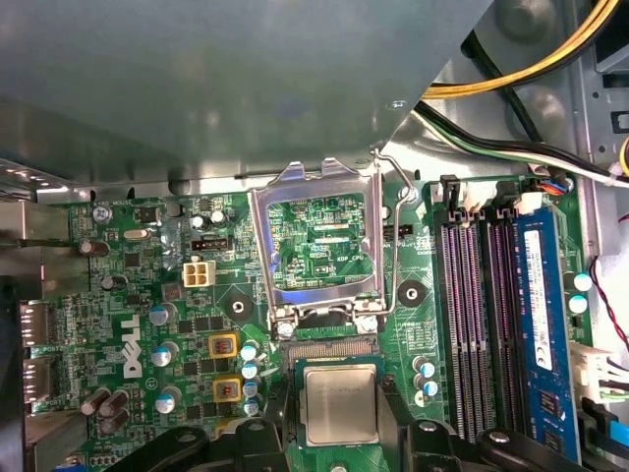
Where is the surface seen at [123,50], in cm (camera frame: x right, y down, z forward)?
(-3.4, -3.4, 6.9)

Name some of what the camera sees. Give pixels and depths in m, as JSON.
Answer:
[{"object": "green motherboard", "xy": [148, 296], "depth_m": 0.164}, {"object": "cpu", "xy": [339, 401], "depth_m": 0.156}]

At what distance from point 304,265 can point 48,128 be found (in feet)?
0.333

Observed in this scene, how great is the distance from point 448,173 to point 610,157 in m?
0.076

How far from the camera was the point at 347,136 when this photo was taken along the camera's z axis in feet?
0.419

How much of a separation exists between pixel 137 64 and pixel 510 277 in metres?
0.155

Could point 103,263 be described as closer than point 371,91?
No

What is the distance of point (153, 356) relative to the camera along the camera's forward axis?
15.5 centimetres

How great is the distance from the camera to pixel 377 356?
0.536 ft

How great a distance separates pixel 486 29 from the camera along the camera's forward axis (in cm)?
18.8

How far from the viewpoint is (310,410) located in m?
0.156

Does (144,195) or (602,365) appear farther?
(144,195)

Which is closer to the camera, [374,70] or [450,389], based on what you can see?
[374,70]

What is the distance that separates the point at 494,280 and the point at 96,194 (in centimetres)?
17.7

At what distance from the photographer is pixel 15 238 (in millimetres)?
136

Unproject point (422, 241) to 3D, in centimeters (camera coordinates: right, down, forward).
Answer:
(4.7, 0.0, 17.0)

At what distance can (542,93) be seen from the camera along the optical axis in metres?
0.185

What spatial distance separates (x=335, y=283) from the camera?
0.168 metres
